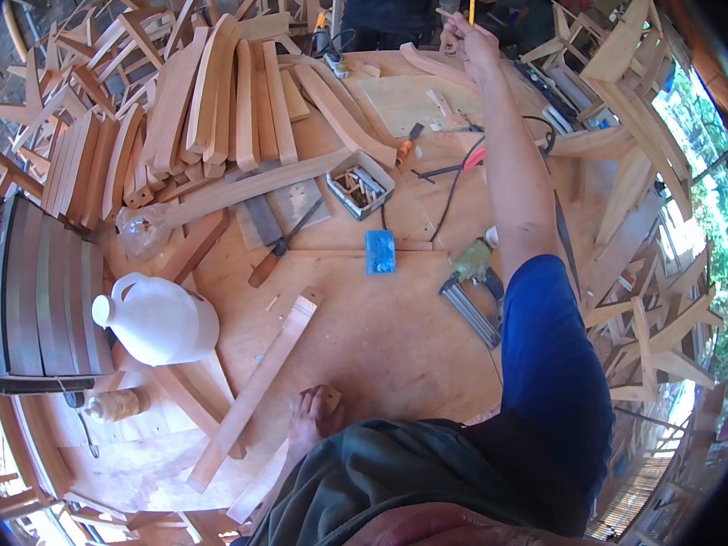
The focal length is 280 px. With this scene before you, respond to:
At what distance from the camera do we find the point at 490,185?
35.3cm

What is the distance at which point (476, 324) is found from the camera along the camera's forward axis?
593mm

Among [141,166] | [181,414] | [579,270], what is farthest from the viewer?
[579,270]

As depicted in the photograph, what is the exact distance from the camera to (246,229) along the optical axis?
1.932 ft

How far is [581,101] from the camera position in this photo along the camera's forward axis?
908 mm

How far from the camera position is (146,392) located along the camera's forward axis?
1.453 feet

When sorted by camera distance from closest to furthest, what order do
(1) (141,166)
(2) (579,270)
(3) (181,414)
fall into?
(3) (181,414) → (1) (141,166) → (2) (579,270)

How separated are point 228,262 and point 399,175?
471 millimetres

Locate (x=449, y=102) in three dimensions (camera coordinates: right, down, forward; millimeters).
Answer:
(290, -547, 757)

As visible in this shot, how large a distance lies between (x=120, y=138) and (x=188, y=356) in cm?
67.0

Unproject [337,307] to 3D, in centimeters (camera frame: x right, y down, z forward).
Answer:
(-5.7, 7.5, 59.5)

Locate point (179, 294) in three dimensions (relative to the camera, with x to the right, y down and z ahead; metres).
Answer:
(-0.300, 0.038, 0.385)

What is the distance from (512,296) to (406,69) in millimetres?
927

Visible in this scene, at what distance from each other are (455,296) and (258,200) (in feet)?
1.632

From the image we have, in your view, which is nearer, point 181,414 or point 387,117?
point 181,414

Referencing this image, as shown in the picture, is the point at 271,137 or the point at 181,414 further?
the point at 271,137

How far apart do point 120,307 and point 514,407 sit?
0.466 metres

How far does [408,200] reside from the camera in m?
0.673

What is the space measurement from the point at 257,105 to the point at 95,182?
1.680 ft

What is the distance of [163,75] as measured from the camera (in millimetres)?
504

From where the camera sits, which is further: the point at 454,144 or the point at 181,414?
the point at 454,144

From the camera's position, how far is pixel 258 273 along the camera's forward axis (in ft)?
1.835

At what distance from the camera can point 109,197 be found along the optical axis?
18.63 inches
